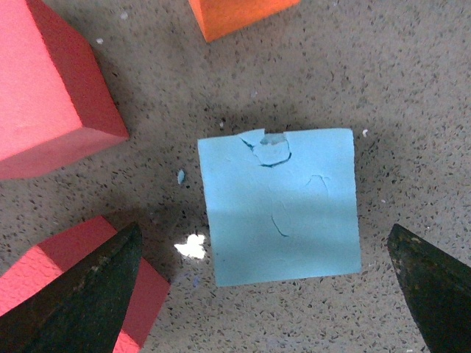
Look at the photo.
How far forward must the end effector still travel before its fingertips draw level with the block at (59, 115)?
2.2 cm
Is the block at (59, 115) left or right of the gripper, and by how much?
left by 7.3 cm
